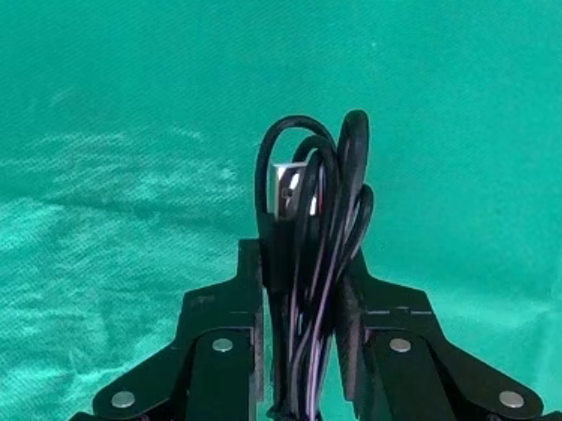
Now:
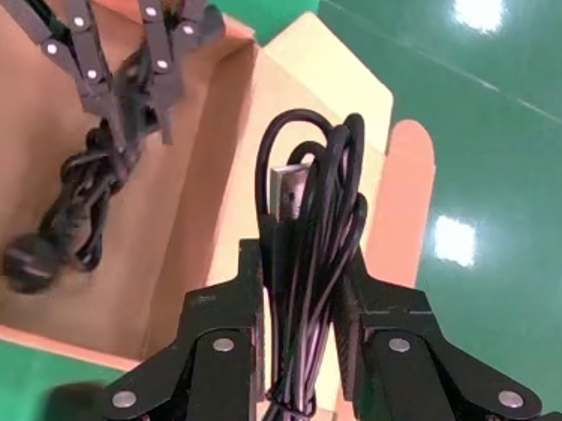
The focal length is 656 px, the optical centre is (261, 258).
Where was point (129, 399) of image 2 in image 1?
on the gripper
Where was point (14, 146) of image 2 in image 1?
out of view
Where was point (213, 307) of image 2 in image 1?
on the gripper
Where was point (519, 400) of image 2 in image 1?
on the gripper
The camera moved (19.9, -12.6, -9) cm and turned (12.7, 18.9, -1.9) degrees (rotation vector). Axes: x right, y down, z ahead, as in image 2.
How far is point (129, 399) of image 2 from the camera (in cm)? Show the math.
Same point in image 1: it moves with the camera, so can't triangulate
Depth ≈ 10.0 cm
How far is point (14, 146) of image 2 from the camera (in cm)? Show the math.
Same point in image 1: out of view, so can't triangulate
Depth ≈ 40.0 cm
